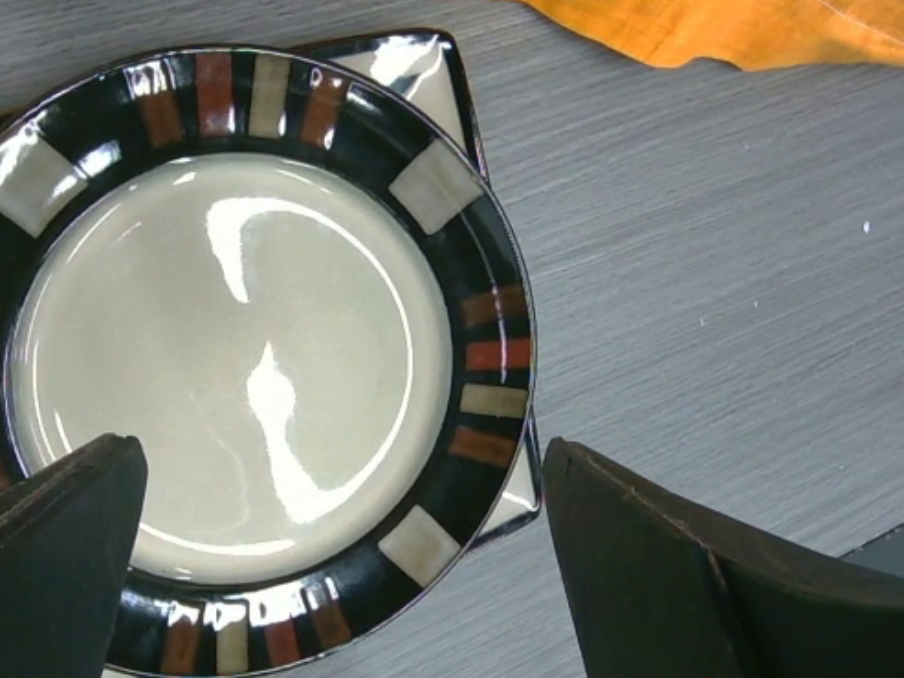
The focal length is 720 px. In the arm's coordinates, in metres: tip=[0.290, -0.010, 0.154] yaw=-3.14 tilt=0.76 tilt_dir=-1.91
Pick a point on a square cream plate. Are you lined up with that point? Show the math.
Square cream plate: pixel (420, 65)
Spot straight below the gripper: (242, 356)
Gap right in the picture ≈ 0.067 m
Gap up in the picture ≈ 0.106 m
Picture right, in the arm's axes = (cos(yaw), sin(yaw)) = (cos(-3.14), sin(-3.14)) = (-1.000, -0.002)
Picture up, in the arm's axes = (-sin(yaw), cos(yaw)) = (0.002, -1.000)
Move = gap right · picture right + gap up · picture up = 0.067 · (-1.000, -0.002) + 0.106 · (0.002, -1.000) = (-0.067, -0.106) m
New position = tip + move = (0.290, -0.010) + (-0.067, -0.106) = (0.223, -0.116) m
Distance to move = √((-0.067)² + (-0.106)²) = 0.125 m
Lined up (within 0.02 m)? 0.125 ≥ 0.02, so no
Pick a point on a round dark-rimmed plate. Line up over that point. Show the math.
Round dark-rimmed plate: pixel (209, 339)
Spot straight below the gripper: (242, 356)
Gap right in the picture ≈ -0.012 m
Gap up in the picture ≈ 0.007 m
Picture right, in the arm's axes = (cos(yaw), sin(yaw)) = (cos(-3.14), sin(-3.14)) = (-1.000, -0.002)
Picture up, in the arm's axes = (-sin(yaw), cos(yaw)) = (0.002, -1.000)
Move = gap right · picture right + gap up · picture up = -0.012 · (-1.000, -0.002) + 0.007 · (0.002, -1.000) = (0.012, -0.007) m
New position = tip + move = (0.290, -0.010) + (0.012, -0.007) = (0.302, -0.017) m
Distance to move = √(0.012² + (-0.007)²) = 0.014 m
Lined up to begin with (within 0.02 m)? 0.014 < 0.02, so yes
